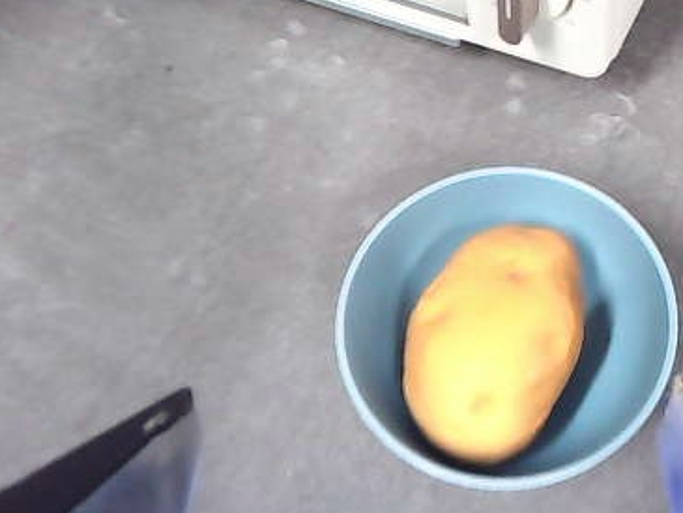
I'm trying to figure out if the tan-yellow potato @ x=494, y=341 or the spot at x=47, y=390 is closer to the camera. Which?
tan-yellow potato @ x=494, y=341

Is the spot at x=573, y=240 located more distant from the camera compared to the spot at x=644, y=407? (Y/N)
Y

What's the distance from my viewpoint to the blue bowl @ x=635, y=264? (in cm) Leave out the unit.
30.5

